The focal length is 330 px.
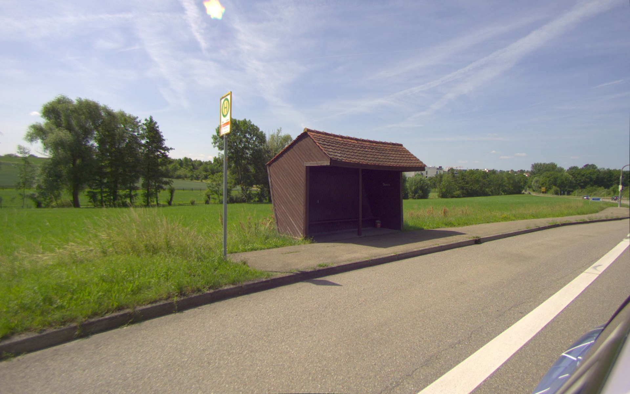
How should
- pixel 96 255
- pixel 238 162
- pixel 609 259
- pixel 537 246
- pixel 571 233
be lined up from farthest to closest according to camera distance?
pixel 238 162 > pixel 571 233 > pixel 537 246 > pixel 609 259 > pixel 96 255

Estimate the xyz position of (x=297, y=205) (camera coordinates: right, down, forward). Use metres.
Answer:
(-0.38, 0.33, 9.50)

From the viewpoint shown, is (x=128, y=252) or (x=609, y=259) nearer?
(x=128, y=252)

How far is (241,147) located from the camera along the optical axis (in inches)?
2868

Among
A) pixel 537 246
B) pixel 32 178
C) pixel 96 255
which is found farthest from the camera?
pixel 32 178

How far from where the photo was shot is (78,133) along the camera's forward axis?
188 feet

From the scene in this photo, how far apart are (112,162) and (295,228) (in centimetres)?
6285

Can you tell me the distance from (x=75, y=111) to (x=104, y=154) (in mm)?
8281

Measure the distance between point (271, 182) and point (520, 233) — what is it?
970 centimetres

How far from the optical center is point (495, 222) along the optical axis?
50.4 ft

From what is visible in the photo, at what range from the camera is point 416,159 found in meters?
11.4

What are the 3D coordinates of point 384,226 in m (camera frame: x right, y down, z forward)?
(2.86, 1.23, 12.74)

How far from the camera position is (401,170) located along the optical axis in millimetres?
12171

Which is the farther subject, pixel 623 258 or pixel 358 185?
pixel 358 185

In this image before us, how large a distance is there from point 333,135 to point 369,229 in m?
3.98

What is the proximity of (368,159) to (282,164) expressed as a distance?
8.67 feet

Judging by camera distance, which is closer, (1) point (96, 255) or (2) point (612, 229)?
(1) point (96, 255)

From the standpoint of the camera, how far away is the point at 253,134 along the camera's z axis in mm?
76645

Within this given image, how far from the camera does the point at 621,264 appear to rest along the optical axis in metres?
7.14

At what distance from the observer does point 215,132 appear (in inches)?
2829

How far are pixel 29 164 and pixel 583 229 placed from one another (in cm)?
7615

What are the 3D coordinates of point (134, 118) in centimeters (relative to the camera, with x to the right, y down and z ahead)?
(-3578, -1452, 6602)

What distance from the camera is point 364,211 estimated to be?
12.9 metres
